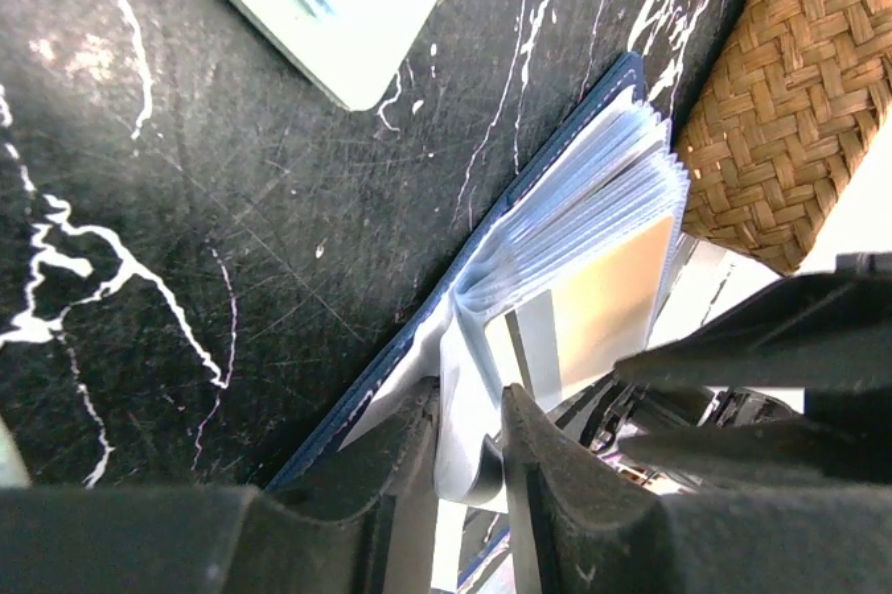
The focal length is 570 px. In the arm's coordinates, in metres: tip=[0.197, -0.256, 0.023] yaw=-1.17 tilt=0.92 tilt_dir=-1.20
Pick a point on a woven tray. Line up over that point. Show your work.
Woven tray: pixel (817, 60)
Spot straight below the gripper: (469, 390)
Offset right in the image ≈ 0.162 m
Offset up in the image ≈ 0.032 m
Image right, in the arm's axes = (cos(yaw), sin(yaw)) = (cos(-1.17), sin(-1.17)) = (0.390, -0.921)
Image up, in the arm's axes = (-sin(yaw), cos(yaw)) = (0.921, 0.390)
Move = offset right · image right + offset up · image up = 0.162 · (0.390, -0.921) + 0.032 · (0.921, 0.390) = (0.093, -0.137) m
Goal = tip + move = (0.197, -0.256) + (0.093, -0.137) = (0.290, -0.393) m
Length of the move = √(0.093² + (-0.137)²) = 0.166 m
Lined up before moving (within 0.02 m)? 0.166 ≥ 0.02, so no
